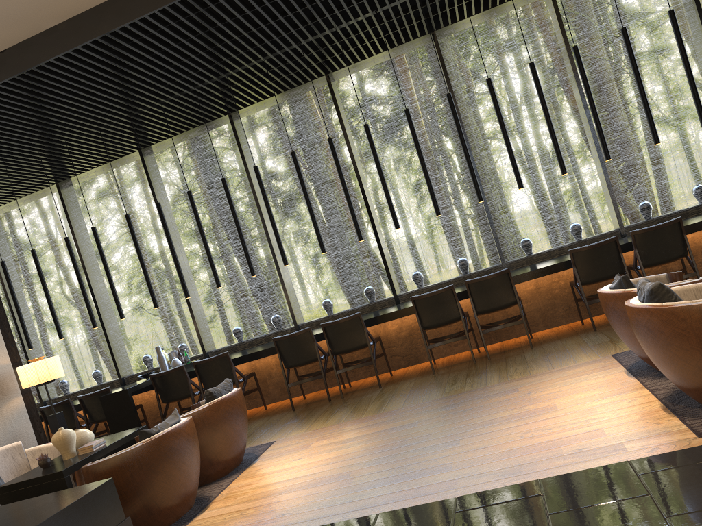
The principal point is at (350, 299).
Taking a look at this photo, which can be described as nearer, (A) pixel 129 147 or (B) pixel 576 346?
(B) pixel 576 346

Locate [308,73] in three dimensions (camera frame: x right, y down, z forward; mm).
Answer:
(-582, -3065, 8250)

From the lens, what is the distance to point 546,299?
6.72 m

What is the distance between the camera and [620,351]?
15.7 ft

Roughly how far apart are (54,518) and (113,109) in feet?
18.3

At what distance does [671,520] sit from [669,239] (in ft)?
13.8

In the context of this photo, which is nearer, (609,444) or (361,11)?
(609,444)

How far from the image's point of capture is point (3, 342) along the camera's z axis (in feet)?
19.1

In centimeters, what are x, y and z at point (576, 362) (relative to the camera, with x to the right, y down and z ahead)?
(181, 51, 487)

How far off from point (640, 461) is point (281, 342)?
4.44m

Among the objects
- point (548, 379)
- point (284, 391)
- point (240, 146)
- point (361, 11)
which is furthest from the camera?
point (240, 146)

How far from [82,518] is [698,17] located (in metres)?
8.18

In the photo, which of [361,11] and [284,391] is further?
[284,391]

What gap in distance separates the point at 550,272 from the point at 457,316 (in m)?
1.11

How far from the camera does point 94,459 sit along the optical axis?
440 centimetres

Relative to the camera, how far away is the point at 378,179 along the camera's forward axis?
8270mm

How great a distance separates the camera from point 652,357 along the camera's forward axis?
319cm

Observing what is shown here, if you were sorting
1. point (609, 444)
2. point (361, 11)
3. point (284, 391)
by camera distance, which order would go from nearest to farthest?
point (609, 444), point (361, 11), point (284, 391)

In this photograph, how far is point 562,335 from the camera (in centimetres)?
613

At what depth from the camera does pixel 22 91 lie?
6.03m

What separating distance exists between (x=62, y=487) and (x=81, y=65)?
4005 millimetres

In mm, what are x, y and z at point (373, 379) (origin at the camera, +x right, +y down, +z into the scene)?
(267, 931, 7043)

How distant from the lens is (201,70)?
742 centimetres
